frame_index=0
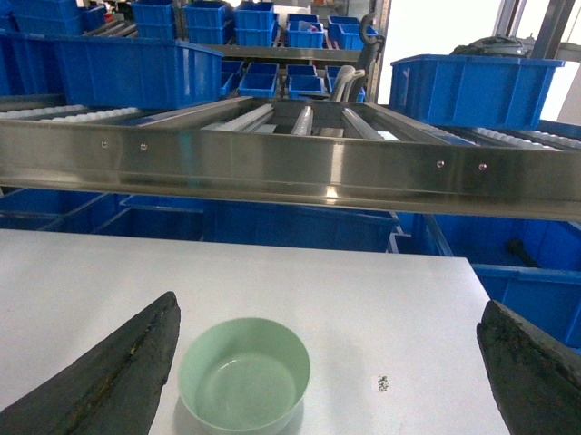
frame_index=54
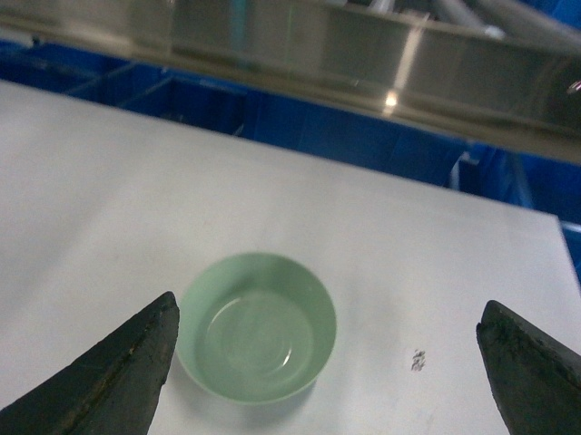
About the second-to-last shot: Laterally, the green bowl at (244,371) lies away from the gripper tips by 67 mm to the left.
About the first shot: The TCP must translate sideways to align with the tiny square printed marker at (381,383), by 77 mm to the right.
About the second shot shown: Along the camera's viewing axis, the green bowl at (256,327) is 318 mm out.
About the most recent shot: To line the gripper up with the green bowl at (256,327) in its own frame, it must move 167 mm down.
